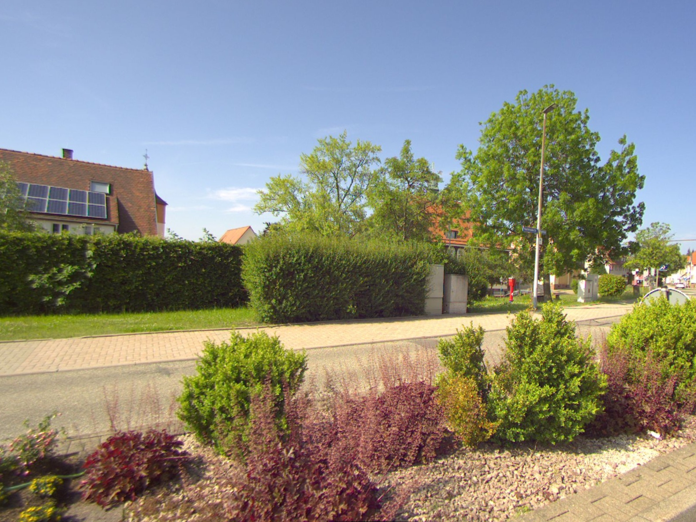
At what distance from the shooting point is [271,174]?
45088mm

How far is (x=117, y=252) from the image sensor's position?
12.9 metres

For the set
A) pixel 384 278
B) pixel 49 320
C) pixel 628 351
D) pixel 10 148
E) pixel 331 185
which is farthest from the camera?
pixel 331 185

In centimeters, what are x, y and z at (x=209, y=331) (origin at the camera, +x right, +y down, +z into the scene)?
(-292, 145, 930)

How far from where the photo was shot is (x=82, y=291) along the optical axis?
12455 millimetres

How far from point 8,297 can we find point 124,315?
4168mm

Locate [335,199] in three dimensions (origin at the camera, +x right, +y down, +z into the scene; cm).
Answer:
(-108, -526, 3818)

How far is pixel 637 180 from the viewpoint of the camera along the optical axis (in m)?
23.1

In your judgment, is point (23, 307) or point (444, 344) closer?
point (444, 344)

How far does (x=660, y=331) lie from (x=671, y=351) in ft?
0.67

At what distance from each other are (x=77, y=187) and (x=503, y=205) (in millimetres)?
27144

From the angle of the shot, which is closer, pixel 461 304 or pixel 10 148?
pixel 461 304

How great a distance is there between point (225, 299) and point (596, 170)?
21171 mm

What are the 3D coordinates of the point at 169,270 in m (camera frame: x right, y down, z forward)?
(-5.46, 0.27, 13.59)

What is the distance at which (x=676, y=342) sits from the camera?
4016 millimetres

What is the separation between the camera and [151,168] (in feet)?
112

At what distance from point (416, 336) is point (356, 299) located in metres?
2.33

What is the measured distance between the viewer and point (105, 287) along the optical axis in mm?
12714

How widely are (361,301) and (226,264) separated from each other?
16.9 feet

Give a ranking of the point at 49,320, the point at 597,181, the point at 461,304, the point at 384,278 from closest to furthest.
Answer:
the point at 49,320, the point at 384,278, the point at 461,304, the point at 597,181

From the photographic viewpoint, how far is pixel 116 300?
1302 cm

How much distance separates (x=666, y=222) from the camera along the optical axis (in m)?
38.6
